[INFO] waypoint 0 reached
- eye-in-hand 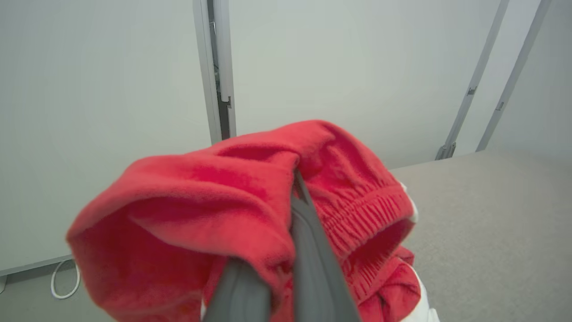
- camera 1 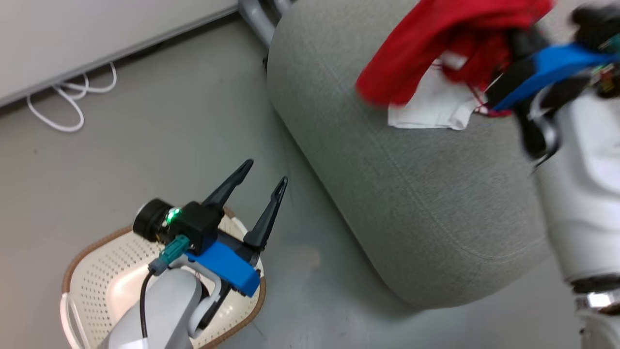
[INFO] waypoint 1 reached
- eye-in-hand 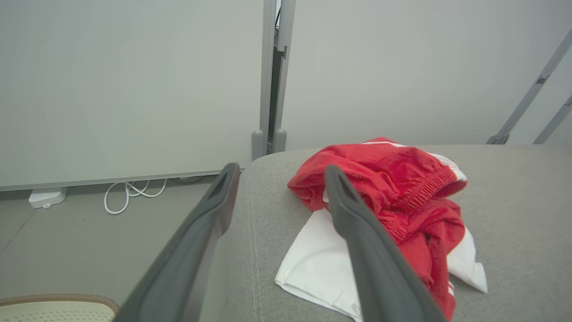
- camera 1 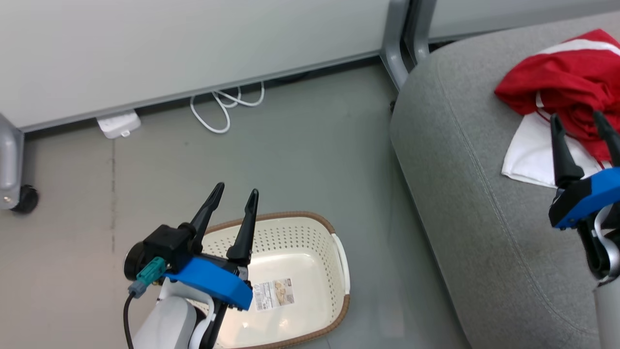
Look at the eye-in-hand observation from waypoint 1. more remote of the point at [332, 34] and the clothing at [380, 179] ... The point at [332, 34].
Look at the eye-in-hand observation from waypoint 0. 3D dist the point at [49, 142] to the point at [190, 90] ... 34.2 cm.
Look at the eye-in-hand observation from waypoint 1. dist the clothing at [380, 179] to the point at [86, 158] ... 82.1 cm.
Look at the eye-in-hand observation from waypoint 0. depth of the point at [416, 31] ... 70.7 cm.
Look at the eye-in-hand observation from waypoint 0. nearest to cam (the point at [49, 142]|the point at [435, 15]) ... The point at [49, 142].
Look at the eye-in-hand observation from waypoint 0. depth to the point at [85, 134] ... 50.4 cm.
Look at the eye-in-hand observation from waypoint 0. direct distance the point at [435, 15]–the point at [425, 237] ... 75.2 cm.
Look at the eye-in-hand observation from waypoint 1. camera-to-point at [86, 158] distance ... 64.9 cm.
